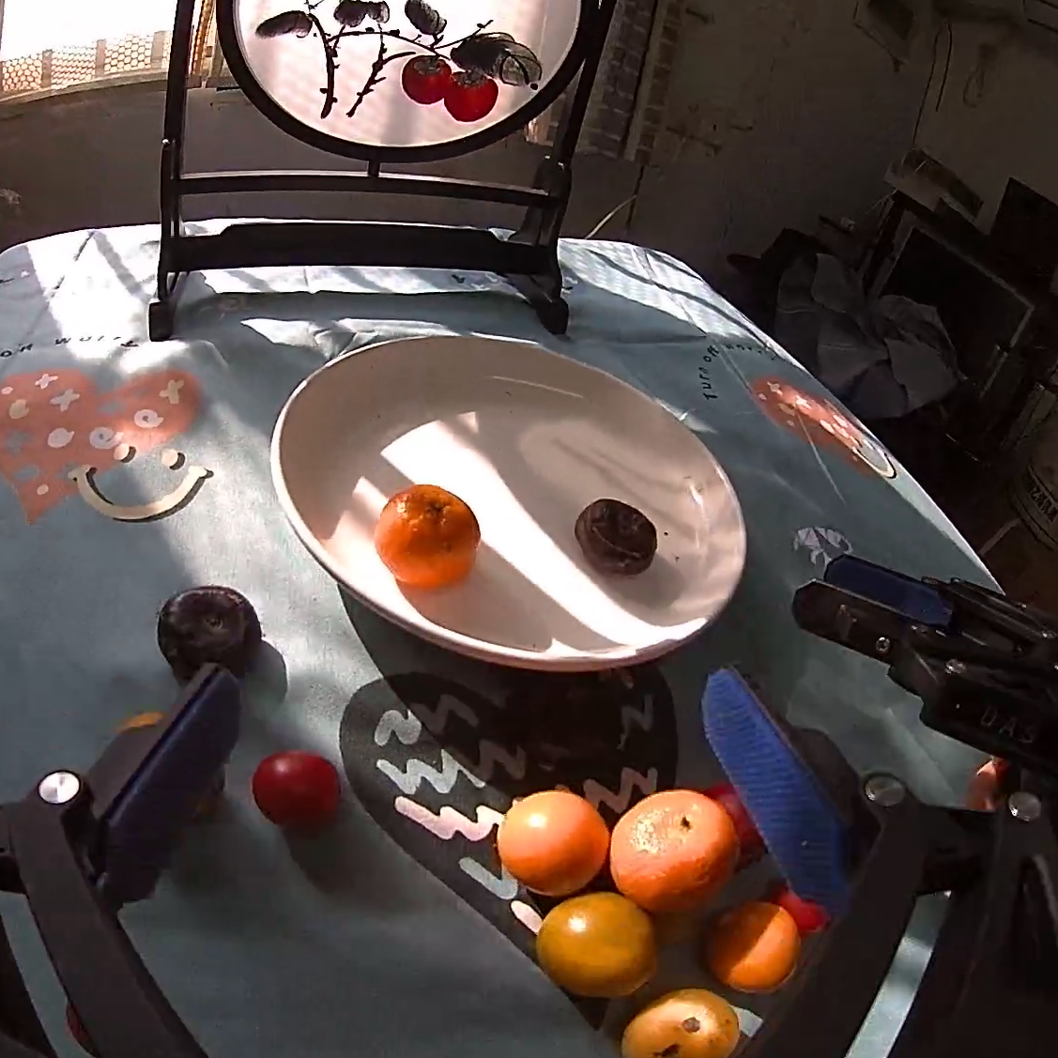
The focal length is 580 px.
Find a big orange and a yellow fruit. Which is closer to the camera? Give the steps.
Big orange: pixel (425, 529), depth ≈ 23.6 cm
Yellow fruit: pixel (598, 948), depth ≈ 13.6 cm
Depths: 13.6 < 23.6
Answer: yellow fruit
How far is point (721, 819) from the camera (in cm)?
15.6
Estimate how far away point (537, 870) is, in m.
0.161
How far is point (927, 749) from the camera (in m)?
0.233
